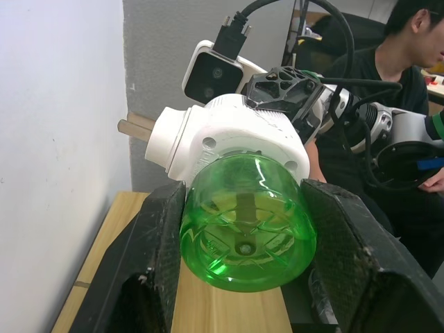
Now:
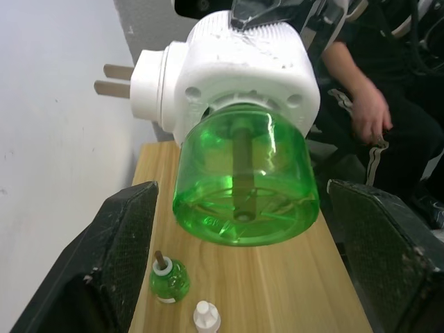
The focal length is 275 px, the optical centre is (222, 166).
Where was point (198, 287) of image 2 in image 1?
out of view
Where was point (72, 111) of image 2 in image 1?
[64, 152]
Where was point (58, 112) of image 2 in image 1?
[52, 151]
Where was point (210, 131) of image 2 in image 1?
moved
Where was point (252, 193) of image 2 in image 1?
moved
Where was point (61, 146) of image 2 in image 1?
[45, 183]
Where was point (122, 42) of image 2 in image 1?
[122, 96]
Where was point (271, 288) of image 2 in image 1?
out of view
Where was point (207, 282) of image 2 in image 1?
out of view
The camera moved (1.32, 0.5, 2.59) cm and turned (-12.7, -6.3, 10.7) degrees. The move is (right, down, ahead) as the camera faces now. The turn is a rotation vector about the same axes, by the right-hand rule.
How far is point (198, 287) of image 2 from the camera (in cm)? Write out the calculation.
Match in image 1: out of view, so can't triangulate
Depth by eye ≈ 35.2 cm
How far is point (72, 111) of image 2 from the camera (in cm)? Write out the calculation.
Match in image 1: (64, 152)
Lens distortion: small
Without the rotation = (64, 152) rotated by (12.7, 6.3, -10.7) degrees = (93, 118)
Shift in x = 93 − 72 = 21 px
Pixels from centre = 93 − 222 = -129 px
Depth = (focal length × move right − pixels from centre × move ahead) ÷ shift = (275 × 1.32 − (-129) × 2.59) ÷ 21 = (363 − (-334.11)) ÷ 21 = 697.11 ÷ 21 = 33.2 cm
